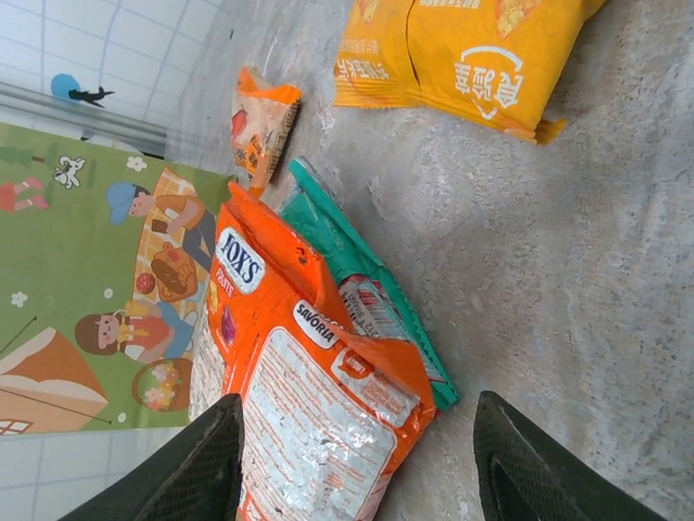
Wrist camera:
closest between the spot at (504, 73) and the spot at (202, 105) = The spot at (504, 73).
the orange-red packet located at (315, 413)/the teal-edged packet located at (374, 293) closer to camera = The orange-red packet.
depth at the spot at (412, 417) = 116 millimeters.
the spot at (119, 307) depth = 294 millimeters.
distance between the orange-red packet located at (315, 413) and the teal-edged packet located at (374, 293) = 46 millimeters.
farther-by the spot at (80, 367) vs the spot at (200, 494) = 209 millimeters.
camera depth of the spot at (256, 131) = 282 millimeters.
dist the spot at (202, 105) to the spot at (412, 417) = 533 millimeters.
